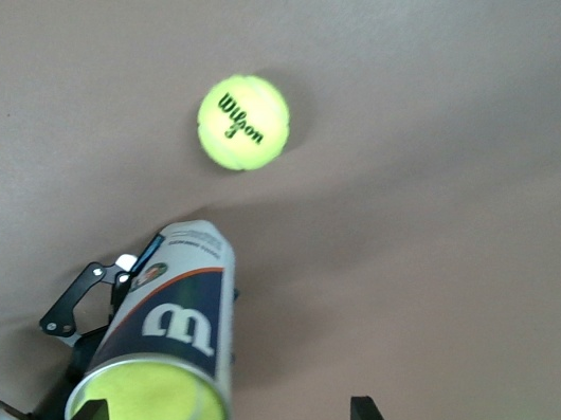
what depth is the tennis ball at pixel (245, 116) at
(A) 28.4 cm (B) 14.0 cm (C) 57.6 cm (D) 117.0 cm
A
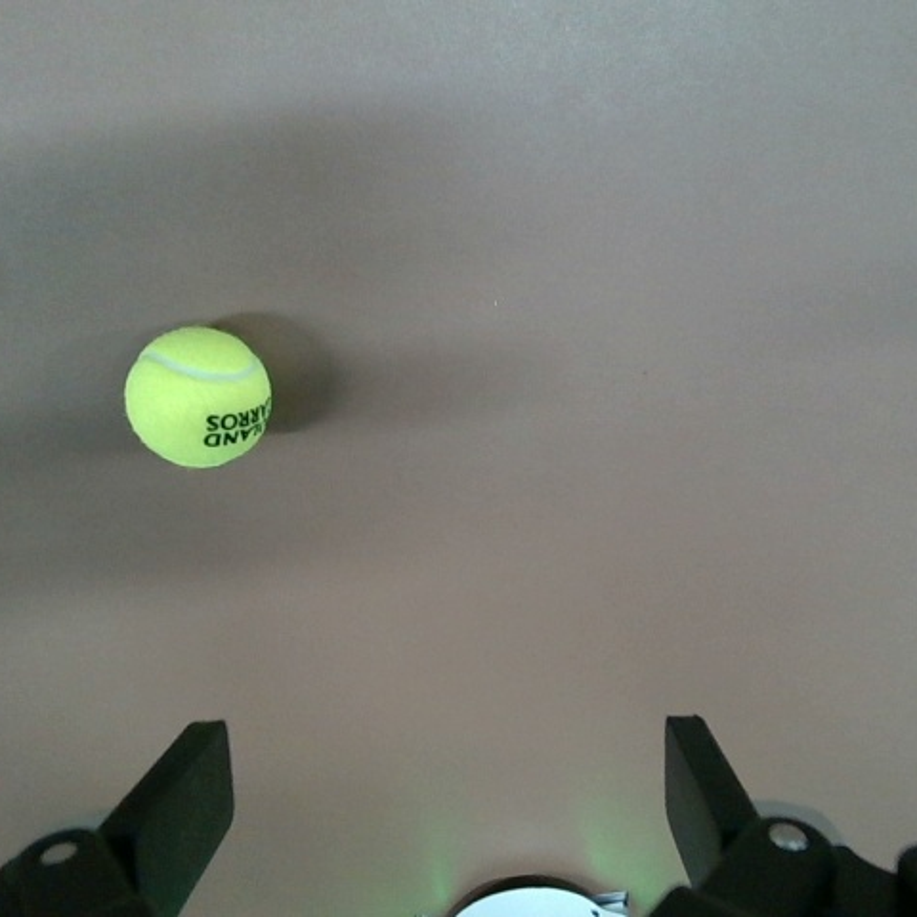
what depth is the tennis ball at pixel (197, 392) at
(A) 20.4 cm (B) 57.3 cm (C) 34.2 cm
C
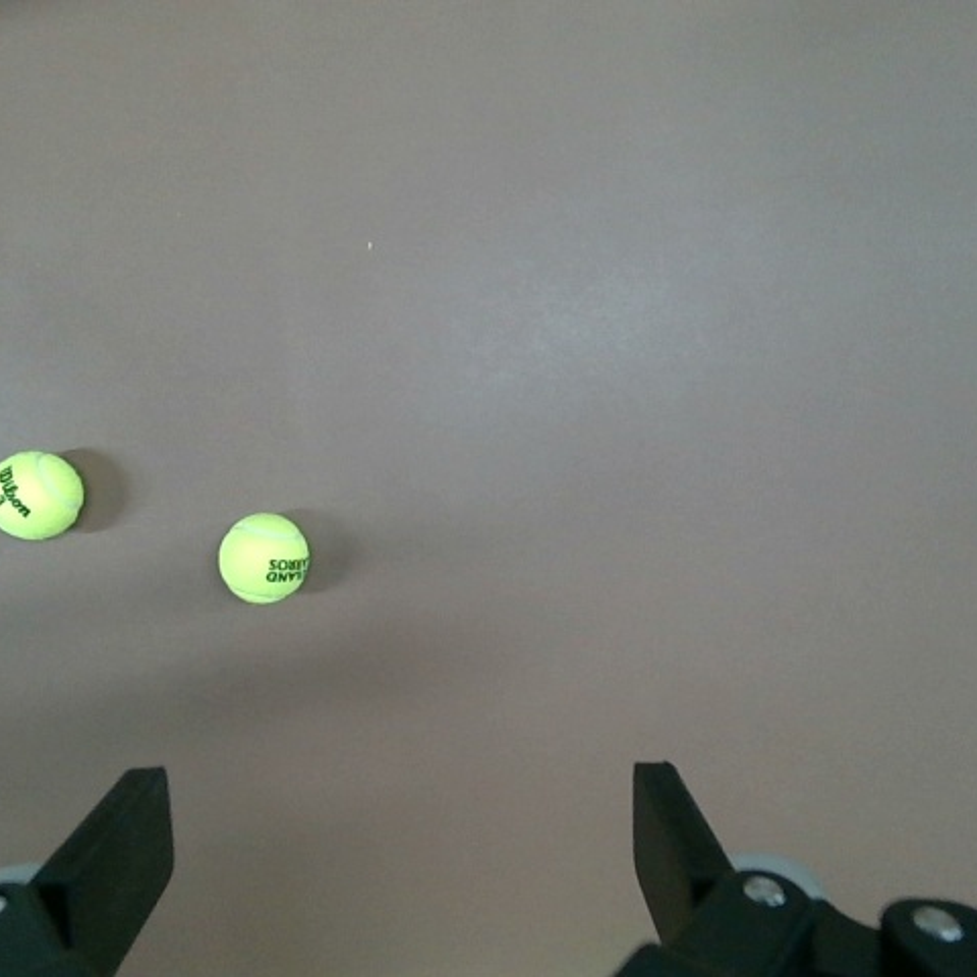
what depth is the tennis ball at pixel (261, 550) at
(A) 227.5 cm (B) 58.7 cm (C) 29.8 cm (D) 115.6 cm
B
